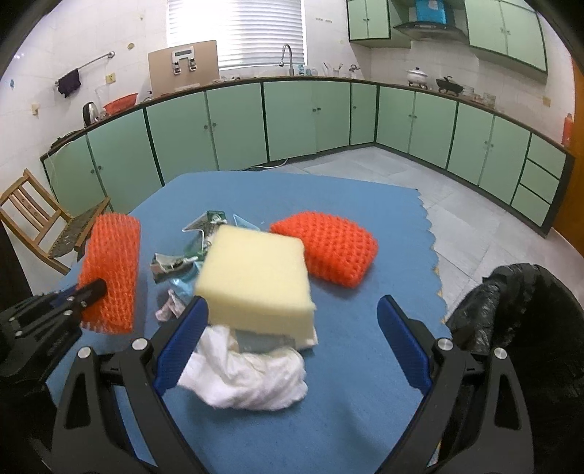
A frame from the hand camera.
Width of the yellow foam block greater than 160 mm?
nope

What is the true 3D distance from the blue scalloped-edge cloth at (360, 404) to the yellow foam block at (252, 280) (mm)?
128

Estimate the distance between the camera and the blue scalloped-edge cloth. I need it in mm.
133

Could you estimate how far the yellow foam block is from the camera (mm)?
143

